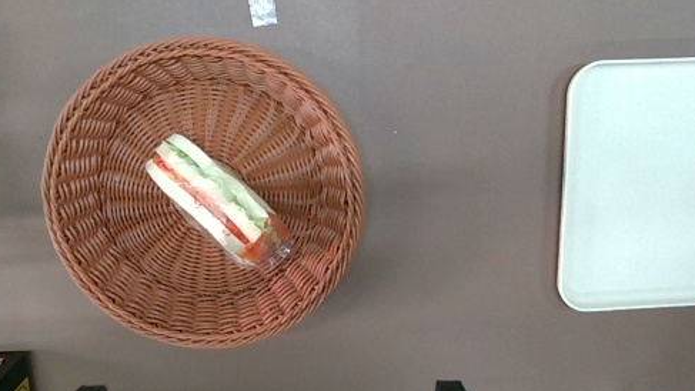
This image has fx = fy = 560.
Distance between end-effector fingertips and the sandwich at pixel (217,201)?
0.312 m
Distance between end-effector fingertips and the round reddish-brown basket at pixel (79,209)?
0.426 m
